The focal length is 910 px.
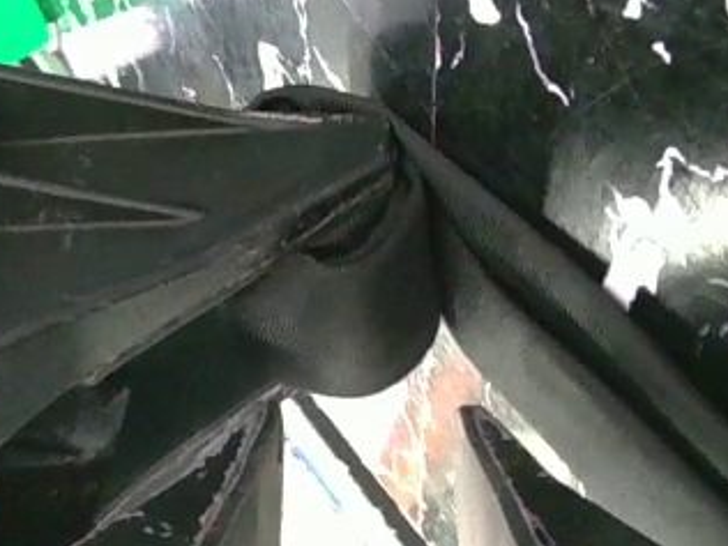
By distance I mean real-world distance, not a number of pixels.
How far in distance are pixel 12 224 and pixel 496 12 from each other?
0.086 metres

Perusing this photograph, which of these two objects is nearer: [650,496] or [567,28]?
[567,28]

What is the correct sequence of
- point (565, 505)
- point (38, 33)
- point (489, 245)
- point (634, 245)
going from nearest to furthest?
point (565, 505)
point (634, 245)
point (489, 245)
point (38, 33)

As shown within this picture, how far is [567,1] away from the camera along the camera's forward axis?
0.104 m

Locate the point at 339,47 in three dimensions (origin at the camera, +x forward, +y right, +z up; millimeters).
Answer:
(166, -4, 41)

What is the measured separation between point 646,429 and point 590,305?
21 mm

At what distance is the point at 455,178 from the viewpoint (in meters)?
0.148

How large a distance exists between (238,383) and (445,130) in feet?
0.205

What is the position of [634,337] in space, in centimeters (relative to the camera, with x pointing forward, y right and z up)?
(12.7, 3.8, -0.9)

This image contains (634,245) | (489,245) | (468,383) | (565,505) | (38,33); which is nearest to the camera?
(565,505)

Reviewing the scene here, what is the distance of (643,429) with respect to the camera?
0.434 ft

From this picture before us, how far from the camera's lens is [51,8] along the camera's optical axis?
0.414 metres

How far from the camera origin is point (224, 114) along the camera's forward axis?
0.158 m

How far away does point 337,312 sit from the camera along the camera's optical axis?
0.156 meters

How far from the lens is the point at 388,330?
16.1cm

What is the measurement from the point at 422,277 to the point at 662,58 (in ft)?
0.234

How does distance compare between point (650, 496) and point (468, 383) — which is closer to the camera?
point (650, 496)

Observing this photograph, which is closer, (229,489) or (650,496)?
(229,489)

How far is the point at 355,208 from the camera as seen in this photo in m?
0.151

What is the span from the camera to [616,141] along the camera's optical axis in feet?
0.360

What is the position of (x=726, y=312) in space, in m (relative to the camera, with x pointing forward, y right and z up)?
(0.108, 0.044, -0.005)

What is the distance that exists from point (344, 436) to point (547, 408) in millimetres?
217

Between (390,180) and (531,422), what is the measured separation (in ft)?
0.173
